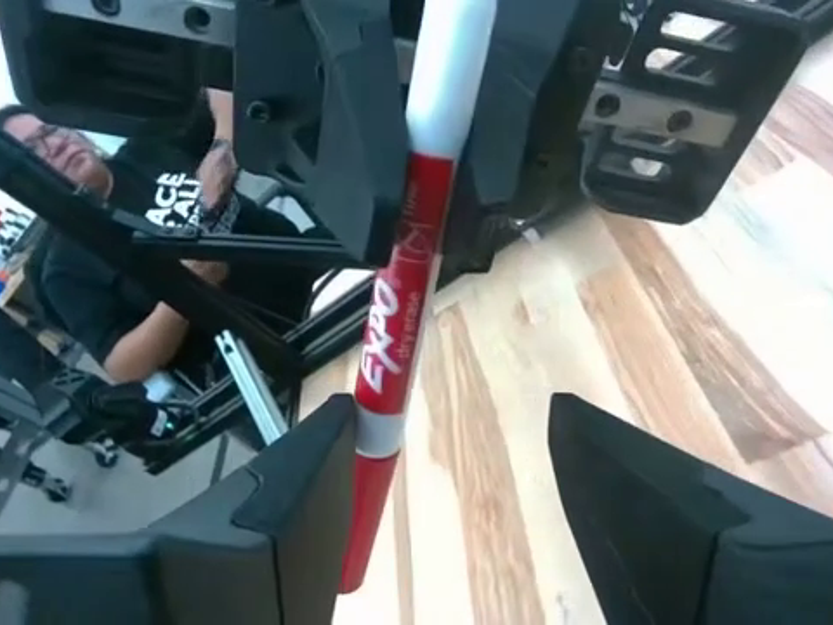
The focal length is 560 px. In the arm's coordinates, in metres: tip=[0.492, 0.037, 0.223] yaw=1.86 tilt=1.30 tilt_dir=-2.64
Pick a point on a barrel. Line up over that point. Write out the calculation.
Barrel: at (401, 276)
Going straight down, the gripper lands at: (453, 409)
Gap right in the image ≈ 0.008 m (as if seen from straight overhead; perspective puts the point's pixel left of the landing spot)
Gap up in the image ≈ 0.007 m
Image right, in the arm's axes = (cos(yaw), sin(yaw)) = (cos(1.86), sin(1.86)) = (-0.285, 0.958)
Image up, in the arm's axes = (-sin(yaw), cos(yaw)) = (-0.958, -0.285)
Move = gap right * image right + gap up * image up = 0.008 * (-0.285, 0.958) + 0.007 * (-0.958, -0.285) = (-0.009, 0.006) m
Goal = tip + move = (0.492, 0.037) + (-0.009, 0.006) = (0.483, 0.043) m
Length of the move = sqrt((-0.009)^2 + 0.006^2) = 0.011 m
Lined up before the move (within 0.02 m)? 0.011 < 0.02, so yes
